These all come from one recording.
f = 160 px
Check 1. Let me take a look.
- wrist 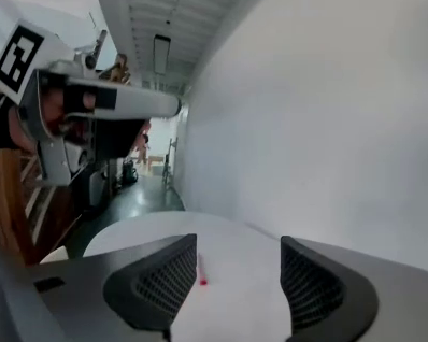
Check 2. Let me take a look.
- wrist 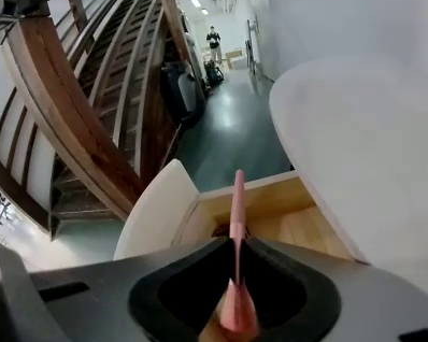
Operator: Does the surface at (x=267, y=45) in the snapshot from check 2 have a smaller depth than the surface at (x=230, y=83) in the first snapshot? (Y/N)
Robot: N
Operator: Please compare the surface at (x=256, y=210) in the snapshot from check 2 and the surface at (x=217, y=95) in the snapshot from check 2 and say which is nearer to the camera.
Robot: the surface at (x=256, y=210) in the snapshot from check 2
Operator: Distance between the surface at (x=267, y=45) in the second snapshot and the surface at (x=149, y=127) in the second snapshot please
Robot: about 224.6 cm
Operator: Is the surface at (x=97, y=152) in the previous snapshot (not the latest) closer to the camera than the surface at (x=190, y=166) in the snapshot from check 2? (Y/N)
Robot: Y
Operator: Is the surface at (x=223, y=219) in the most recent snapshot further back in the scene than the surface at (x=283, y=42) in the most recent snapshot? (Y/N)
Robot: N
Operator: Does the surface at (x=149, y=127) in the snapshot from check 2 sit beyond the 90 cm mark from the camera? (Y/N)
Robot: Y
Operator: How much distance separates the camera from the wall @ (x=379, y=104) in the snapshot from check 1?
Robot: about 23.2 cm
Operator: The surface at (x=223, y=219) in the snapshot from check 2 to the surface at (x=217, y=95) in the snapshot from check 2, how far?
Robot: about 269.9 cm
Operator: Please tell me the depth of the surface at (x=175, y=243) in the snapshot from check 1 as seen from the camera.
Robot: about 8.6 cm
